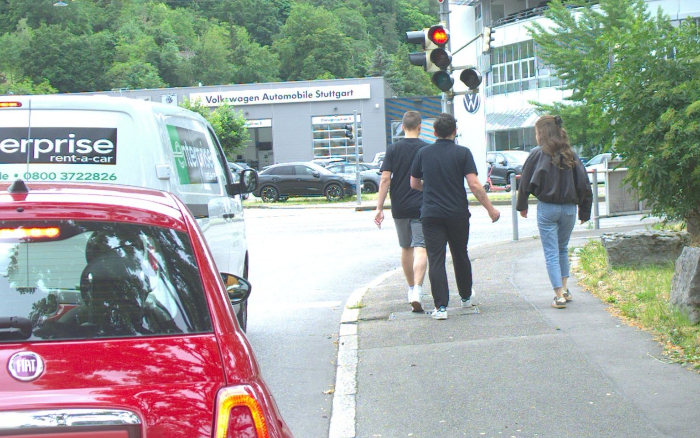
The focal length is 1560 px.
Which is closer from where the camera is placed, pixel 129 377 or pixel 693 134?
pixel 129 377

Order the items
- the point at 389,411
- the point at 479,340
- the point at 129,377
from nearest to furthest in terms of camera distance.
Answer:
the point at 129,377 < the point at 389,411 < the point at 479,340

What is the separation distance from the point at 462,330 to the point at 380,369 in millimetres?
1816

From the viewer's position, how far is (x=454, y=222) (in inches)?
514

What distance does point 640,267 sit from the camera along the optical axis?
1552 centimetres

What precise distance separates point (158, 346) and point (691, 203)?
1523 centimetres

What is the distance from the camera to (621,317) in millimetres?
12799

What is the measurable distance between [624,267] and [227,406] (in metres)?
11.9

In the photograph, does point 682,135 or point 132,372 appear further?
point 682,135

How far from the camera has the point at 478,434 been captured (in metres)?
8.26

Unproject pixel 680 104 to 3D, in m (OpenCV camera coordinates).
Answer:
(3.90, -1.34, 18.43)

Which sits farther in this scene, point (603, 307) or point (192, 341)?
point (603, 307)

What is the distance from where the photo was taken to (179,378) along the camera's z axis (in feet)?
14.1

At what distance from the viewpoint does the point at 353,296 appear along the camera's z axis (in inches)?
679

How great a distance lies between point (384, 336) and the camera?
493 inches

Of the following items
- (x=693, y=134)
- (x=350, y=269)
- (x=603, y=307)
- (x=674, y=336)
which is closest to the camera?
(x=674, y=336)

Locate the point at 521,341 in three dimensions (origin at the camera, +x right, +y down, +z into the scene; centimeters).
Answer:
(129, 91, 1176)

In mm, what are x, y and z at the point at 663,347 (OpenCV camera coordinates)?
(2186, 889, 10889)

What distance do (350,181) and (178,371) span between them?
55978 mm

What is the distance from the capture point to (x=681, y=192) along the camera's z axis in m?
18.4

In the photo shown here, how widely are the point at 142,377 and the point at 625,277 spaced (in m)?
11.6

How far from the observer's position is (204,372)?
4337mm

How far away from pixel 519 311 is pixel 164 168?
5.15 m
